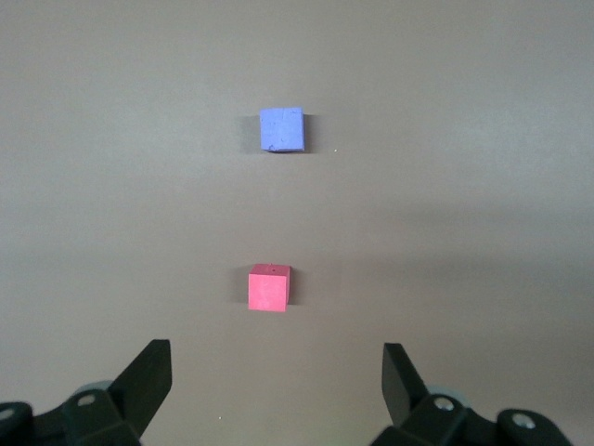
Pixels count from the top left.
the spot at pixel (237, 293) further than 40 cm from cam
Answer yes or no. Yes.
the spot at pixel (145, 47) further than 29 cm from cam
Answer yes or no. Yes.
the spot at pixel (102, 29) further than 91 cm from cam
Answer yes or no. No.
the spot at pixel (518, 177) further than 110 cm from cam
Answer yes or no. No.
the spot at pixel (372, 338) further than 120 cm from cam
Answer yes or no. No.
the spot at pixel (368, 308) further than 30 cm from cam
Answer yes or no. Yes.
